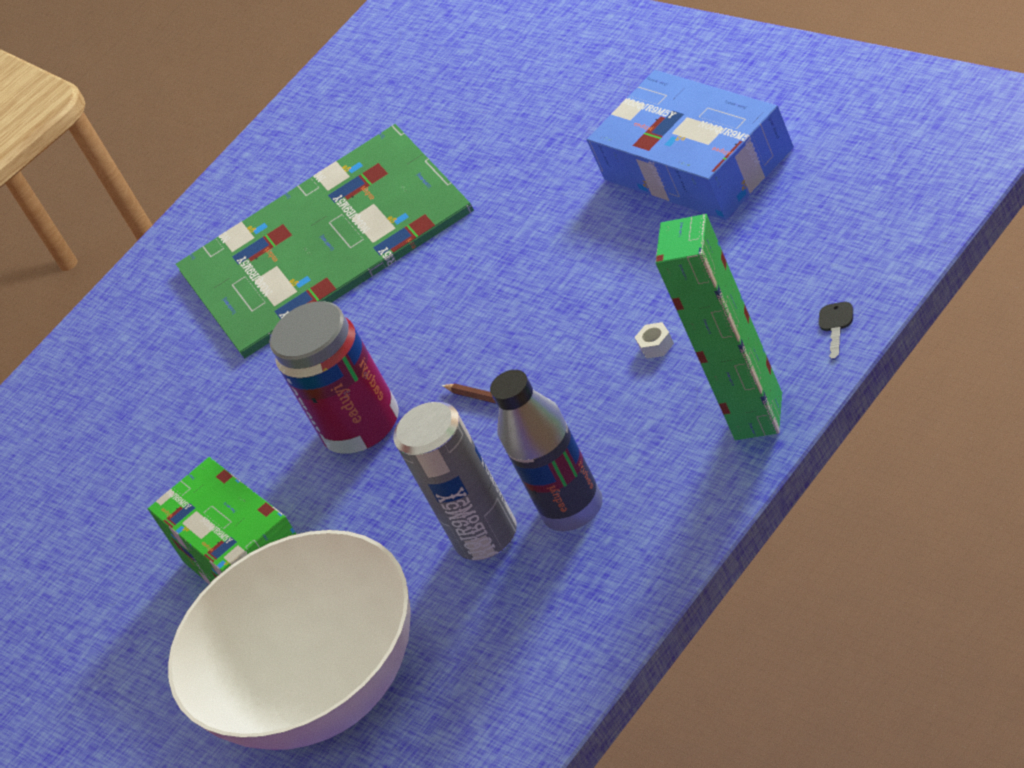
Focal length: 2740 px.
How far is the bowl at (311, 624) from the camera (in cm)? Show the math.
Actual span ≈ 19.1 cm
Edge pixels: (207, 729), (386, 550)
Apparent span = sqrt((386 - 207)^2 + (729 - 550)^2) = 253 px
Distance from the camera = focal length * actual span / apparent span = 2740 * 19.1 / 253 = 206.9 cm
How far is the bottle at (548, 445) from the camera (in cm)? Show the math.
Actual span ≈ 4.9 cm
Edge pixels: (513, 464), (571, 434)
Apparent span = sqrt((571 - 513)^2 + (464 - 434)^2) = 65 px
Distance from the camera = focal length * actual span / apparent span = 2740 * 4.9 / 65 = 206.6 cm
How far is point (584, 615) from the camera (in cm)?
205.8
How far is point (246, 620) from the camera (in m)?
2.136
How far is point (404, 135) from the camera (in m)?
2.548
